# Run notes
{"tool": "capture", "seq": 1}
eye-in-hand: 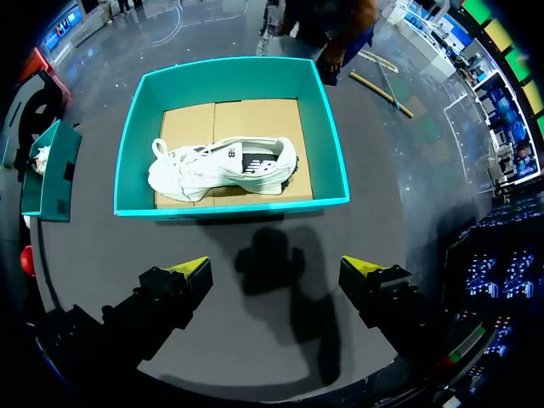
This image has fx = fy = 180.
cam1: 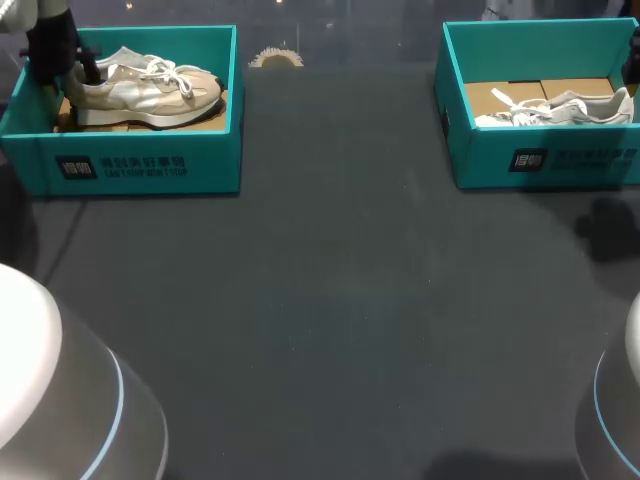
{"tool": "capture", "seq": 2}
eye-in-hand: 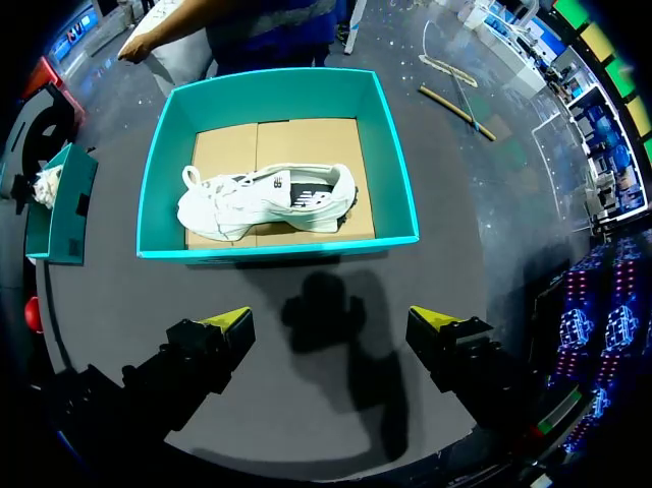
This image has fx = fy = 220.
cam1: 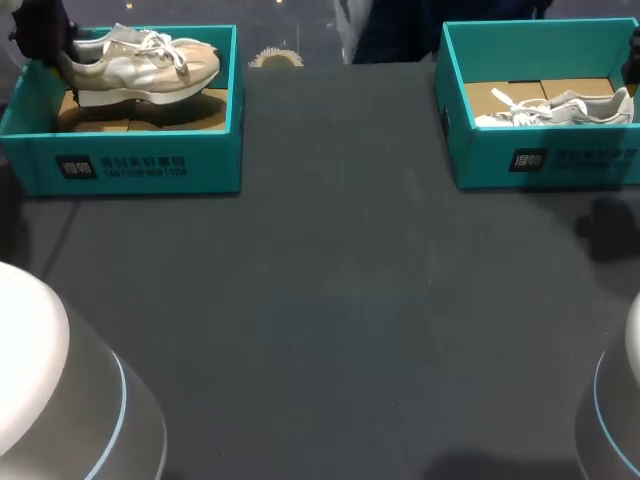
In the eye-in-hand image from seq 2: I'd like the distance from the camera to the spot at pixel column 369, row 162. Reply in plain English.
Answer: I'd estimate 37.3 cm.
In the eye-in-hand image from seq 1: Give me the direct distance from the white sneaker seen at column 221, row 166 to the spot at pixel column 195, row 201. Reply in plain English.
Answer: Estimated: 13.3 cm.
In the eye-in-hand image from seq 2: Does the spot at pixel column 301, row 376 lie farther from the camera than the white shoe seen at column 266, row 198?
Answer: yep
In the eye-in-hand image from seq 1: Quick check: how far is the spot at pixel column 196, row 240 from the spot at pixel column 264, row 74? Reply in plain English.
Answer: approx 38.0 cm
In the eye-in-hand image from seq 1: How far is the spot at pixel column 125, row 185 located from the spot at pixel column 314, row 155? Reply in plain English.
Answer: About 36.1 cm.
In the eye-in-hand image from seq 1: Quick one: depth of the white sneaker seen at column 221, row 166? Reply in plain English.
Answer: The camera is 26.1 cm from the white sneaker seen at column 221, row 166.
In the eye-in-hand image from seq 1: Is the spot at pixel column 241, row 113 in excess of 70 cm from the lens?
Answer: nope
